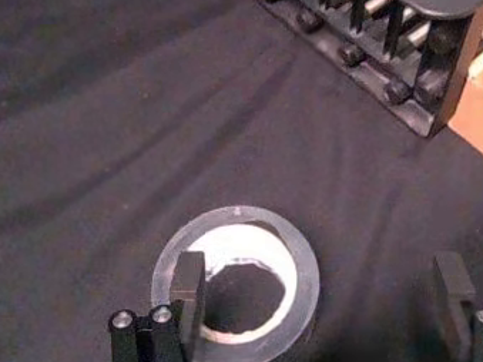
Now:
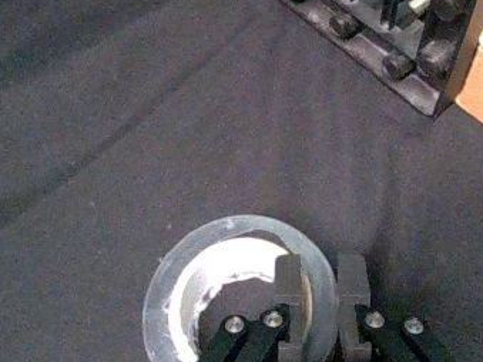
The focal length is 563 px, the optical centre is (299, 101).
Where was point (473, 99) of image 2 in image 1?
[464, 122]
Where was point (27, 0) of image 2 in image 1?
[66, 24]
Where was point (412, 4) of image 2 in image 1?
[411, 38]
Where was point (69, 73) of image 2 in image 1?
[103, 90]
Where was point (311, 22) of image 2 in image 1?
[320, 50]
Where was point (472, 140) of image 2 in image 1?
[462, 159]
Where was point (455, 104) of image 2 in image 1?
[447, 127]
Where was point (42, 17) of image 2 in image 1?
[79, 40]
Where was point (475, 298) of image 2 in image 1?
hidden
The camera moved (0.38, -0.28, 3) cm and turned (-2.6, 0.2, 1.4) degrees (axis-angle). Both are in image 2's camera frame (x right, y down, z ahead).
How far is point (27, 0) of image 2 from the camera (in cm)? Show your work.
Match in image 1: (66, 24)
Lens distortion: small
Corrected for the turn = (66, 24) rotated by (2.6, -0.2, -1.4) degrees = (60, 3)
Disparity in x = 60 − 27 = 33 px
Pixels from centre = 60 − 299 = -239 px
Depth = (focal length × move right − pixels from centre × move ahead) ÷ disparity = (563 × 0.38 − (-239) × 3) ÷ 33 = (213.94 − (-717)) ÷ 33 = 930.94 ÷ 33 = 28.2 cm
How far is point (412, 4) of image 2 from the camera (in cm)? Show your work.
Match in image 1: (411, 38)
Lens distortion: small
Corrected for the turn = (411, 38) rotated by (2.6, -0.2, -1.4) degrees = (408, 9)
Disparity in y = 9 − 4 = 5 px, too small to triangulate
Depth by eye ≈ 26.4 cm
